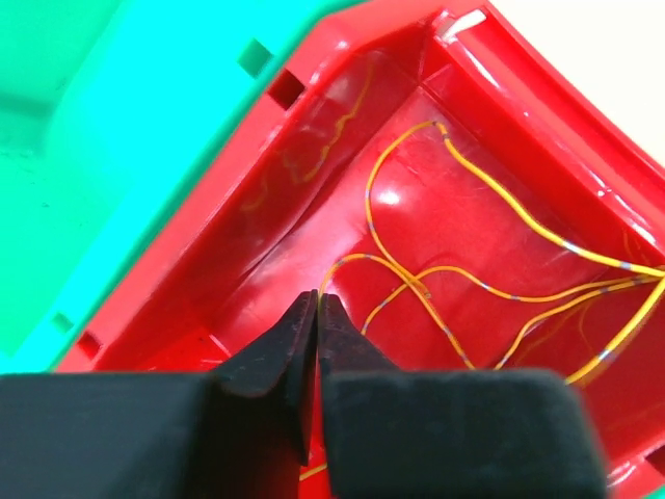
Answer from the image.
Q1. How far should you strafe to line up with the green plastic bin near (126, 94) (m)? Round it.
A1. 0.09 m to the left

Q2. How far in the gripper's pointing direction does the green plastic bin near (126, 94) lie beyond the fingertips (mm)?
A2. 88 mm

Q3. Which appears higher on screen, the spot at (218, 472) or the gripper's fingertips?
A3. the gripper's fingertips

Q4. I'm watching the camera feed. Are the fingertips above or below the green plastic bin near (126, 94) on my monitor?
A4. below

